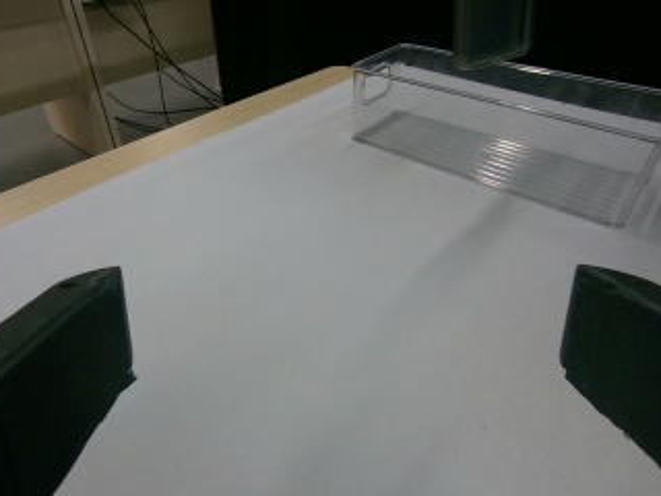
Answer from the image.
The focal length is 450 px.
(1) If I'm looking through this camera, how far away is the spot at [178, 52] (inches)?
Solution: 65.9 in
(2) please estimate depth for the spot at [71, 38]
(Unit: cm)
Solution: 143.0 cm
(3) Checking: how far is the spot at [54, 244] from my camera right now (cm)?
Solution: 32.4 cm
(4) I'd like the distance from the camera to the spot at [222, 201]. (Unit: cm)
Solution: 37.2 cm
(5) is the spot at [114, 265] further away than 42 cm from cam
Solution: no
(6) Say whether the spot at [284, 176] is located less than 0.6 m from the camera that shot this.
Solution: yes
